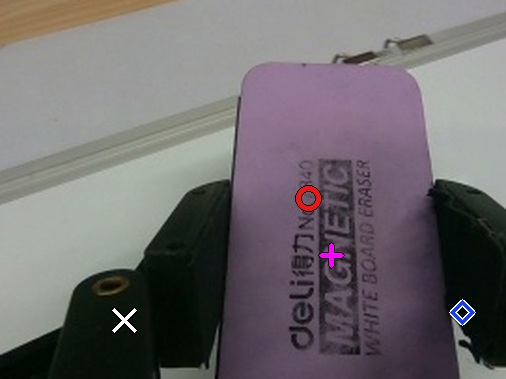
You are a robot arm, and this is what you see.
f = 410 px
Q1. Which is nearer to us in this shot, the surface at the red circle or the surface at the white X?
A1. the surface at the white X

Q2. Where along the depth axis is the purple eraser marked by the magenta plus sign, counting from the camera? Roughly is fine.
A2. 0.08 metres

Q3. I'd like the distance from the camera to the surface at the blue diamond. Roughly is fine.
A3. 0.07 metres

